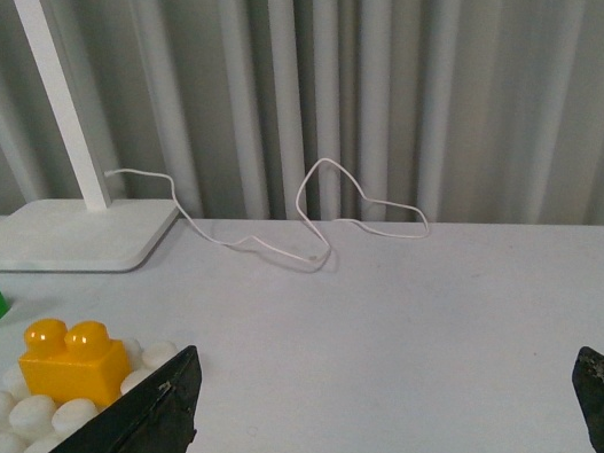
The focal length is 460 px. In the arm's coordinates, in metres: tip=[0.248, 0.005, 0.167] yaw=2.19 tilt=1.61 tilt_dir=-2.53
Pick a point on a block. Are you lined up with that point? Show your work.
Block: pixel (73, 364)
Spot straight below the gripper: below the picture
Offset right in the picture ≈ -0.188 m
Offset up in the picture ≈ 0.153 m
Picture right, in the arm's axes = (cos(yaw), sin(yaw)) = (cos(2.19), sin(2.19)) = (-0.580, 0.814)
Picture up, in the arm's axes = (-sin(yaw), cos(yaw)) = (-0.814, -0.580)
Move = offset right × picture right + offset up × picture up = -0.188 × (-0.580, 0.814) + 0.153 × (-0.814, -0.580) = (-0.016, -0.242) m
Target = tip + move = (0.248, 0.005) + (-0.016, -0.242) = (0.232, -0.237) m
Length of the move = √((-0.016)² + (-0.242)²) = 0.243 m
Lined up (within 0.02 m)? 0.243 ≥ 0.02, so no
